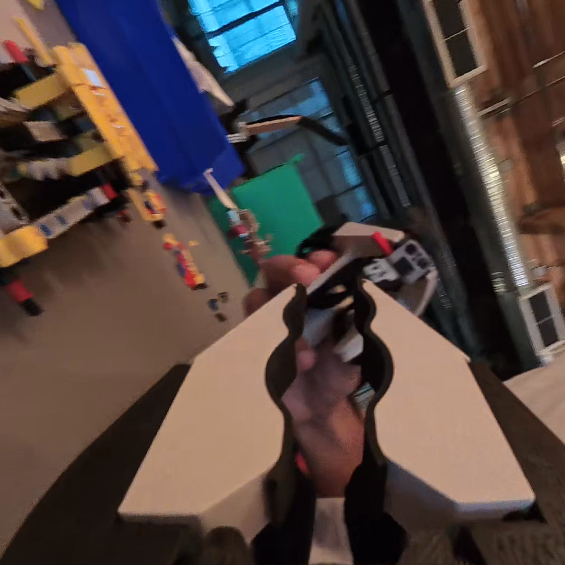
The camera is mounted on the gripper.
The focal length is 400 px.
[INFO] the half-built yellow lego car near 14,155 camera distance (cm): 19
[INFO] camera range to the red pin near 382,244 (cm): 18
[INFO] sensor-to-pixel 455,8 distance (cm): 327
[INFO] sensor-to-table near 14,387 distance (cm): 16
[INFO] deeper of pixel 124,157 and pixel 47,463: pixel 124,157
[INFO] camera-to-pixel 374,499 distance (cm): 23
